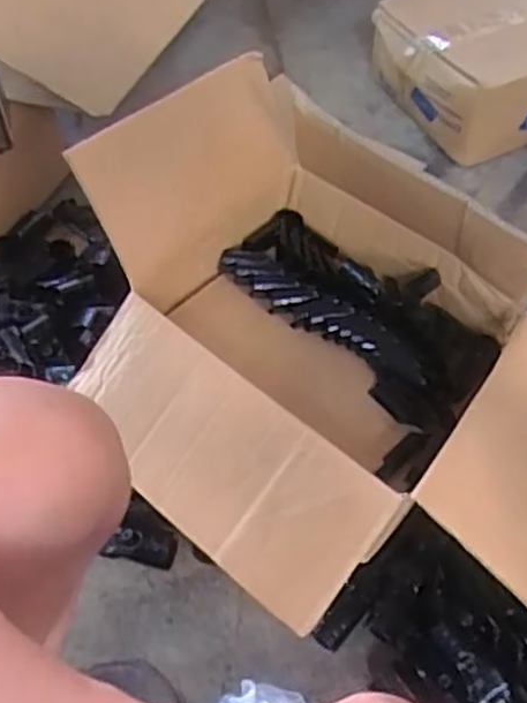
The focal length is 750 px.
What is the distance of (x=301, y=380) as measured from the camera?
78.9 cm

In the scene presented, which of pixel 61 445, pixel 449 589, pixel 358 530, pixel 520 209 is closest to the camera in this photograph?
pixel 61 445

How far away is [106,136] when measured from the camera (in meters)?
0.66

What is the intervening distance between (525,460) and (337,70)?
83.2 centimetres

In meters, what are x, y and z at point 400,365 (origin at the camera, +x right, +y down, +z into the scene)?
(0.140, 0.014, 0.763)

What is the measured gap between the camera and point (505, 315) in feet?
2.55

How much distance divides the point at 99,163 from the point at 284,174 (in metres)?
0.25

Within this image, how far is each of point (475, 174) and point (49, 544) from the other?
36.76 inches

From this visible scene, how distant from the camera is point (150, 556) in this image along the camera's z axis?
2.440ft

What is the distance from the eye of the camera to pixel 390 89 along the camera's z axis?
1188 mm

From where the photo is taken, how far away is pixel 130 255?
73.9 centimetres

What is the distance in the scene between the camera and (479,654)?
69.1cm

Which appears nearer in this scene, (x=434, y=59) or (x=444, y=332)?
(x=444, y=332)

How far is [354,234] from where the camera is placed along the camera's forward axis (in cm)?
85.4

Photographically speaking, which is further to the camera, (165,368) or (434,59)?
(434,59)

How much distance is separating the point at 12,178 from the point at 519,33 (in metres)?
0.80

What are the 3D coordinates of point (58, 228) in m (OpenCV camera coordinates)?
(-0.280, -0.168, 1.019)

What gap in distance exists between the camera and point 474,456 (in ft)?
2.12

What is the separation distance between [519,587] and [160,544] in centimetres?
33.1

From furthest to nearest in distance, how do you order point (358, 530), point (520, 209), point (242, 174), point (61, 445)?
1. point (520, 209)
2. point (242, 174)
3. point (358, 530)
4. point (61, 445)

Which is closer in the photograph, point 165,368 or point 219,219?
point 165,368

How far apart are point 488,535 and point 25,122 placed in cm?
80.0

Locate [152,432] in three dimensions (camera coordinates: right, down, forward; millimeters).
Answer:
(-97, 70, 665)
